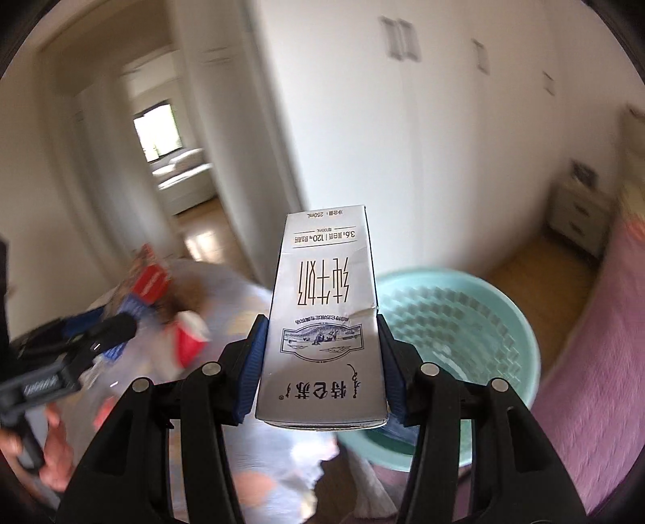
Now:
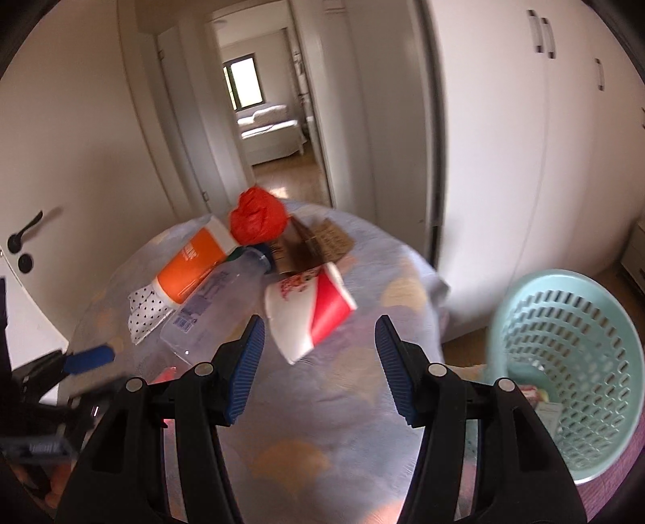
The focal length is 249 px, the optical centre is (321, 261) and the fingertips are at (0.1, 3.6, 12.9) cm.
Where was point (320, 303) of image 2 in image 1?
[181, 342]
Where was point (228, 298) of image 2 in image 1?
[140, 345]
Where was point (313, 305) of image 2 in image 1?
[178, 345]
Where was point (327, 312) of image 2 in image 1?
[185, 348]
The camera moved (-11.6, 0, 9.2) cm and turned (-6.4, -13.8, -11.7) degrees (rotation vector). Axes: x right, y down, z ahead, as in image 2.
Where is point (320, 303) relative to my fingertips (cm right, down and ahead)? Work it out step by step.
In image 1: (181, 342)
Lens distortion: too large to triangulate
Estimated depth ≈ 20.2 cm
Right of the camera = (x - centre x) × depth / focal length = (320 - 321) × 20.2 / 249 = -0.1 cm
Down from the camera = (y - centre y) × depth / focal length = (303 - 261) × 20.2 / 249 = 3.4 cm
Offset = (right, down, depth) - fingertips = (-0.1, 3.4, 20.2) - (0.1, 3.6, 12.9) = (-0.2, -0.2, 7.3) cm
Between the fingers? no
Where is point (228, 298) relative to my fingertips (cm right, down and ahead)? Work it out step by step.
In image 1: (140, 345)
Lens distortion: too large to triangulate
Estimated depth ≈ 22.5 cm
Right of the camera ≈ -8.9 cm
Down from the camera ≈ 3.6 cm
Offset = (right, down, depth) - fingertips = (-8.9, 3.6, 22.5) - (0.1, 3.6, 12.9) = (-9.0, 0.0, 9.6) cm
Between the fingers? no
